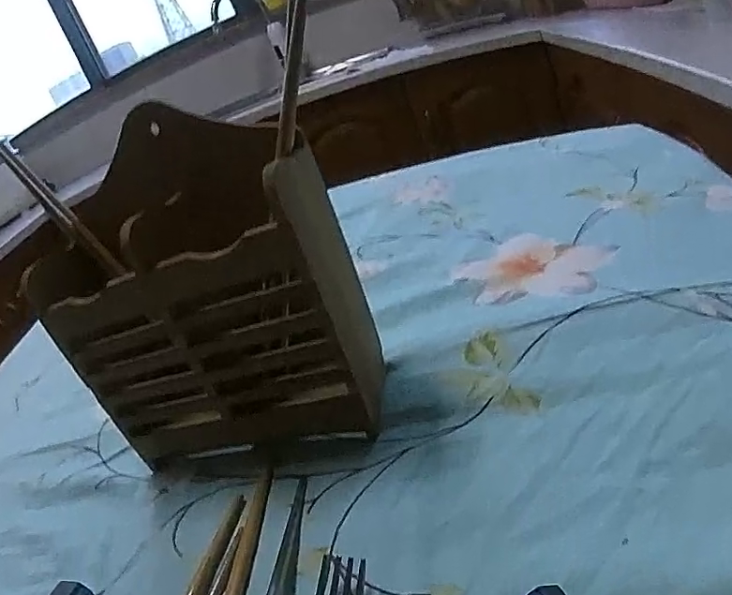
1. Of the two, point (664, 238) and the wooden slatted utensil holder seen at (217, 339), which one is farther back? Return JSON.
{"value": "point (664, 238)"}
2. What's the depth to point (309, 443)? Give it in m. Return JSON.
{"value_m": 0.28}
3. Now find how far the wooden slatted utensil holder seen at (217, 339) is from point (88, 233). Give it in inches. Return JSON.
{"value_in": 4}
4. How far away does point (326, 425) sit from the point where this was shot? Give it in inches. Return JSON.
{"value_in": 11}
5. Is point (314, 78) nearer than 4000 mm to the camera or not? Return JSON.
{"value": true}
